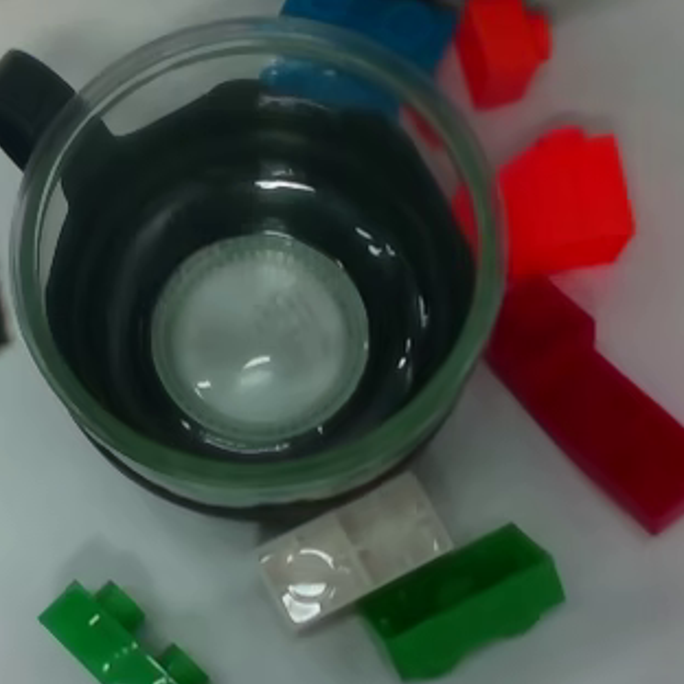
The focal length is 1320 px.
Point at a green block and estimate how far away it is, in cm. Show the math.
Location: (492, 588)
Edge pixels: (384, 646), (551, 558)
Apparent size = √((551 − 384)² + (646 − 558)²) = 189 px
Real size ≈ 3.2 cm
Distance = focal length × real size / apparent size = 1320 × 3.2 / 189 = 22.3 cm
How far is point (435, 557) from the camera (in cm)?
23.0
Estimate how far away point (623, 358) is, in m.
0.246
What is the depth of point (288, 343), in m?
0.248
